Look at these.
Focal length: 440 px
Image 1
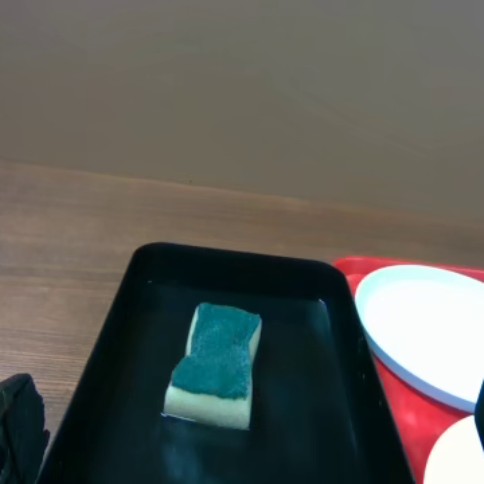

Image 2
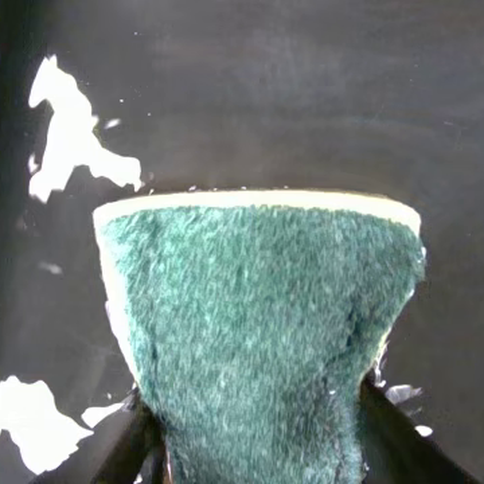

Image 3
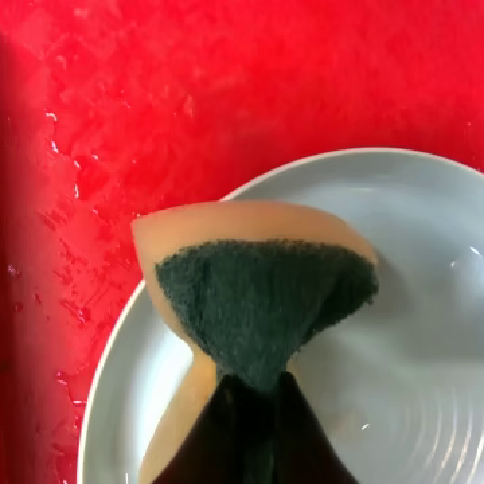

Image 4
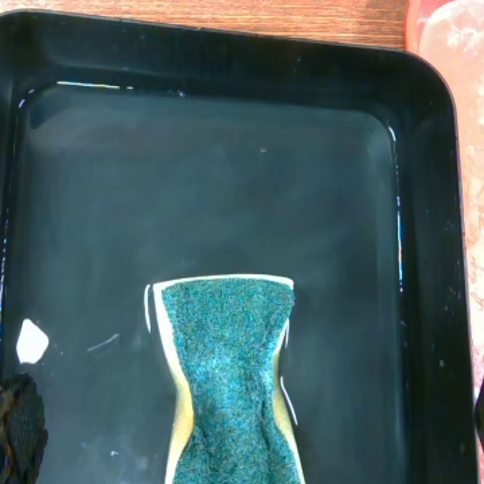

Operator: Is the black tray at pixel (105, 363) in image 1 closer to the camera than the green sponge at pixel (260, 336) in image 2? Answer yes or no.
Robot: no
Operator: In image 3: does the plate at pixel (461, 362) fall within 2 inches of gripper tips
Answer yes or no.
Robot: no
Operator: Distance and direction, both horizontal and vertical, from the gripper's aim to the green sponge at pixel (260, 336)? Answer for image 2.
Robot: right 0.0 inches, then up 1.0 inches
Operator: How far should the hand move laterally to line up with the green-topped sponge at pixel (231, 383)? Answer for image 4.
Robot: left 0.4 inches
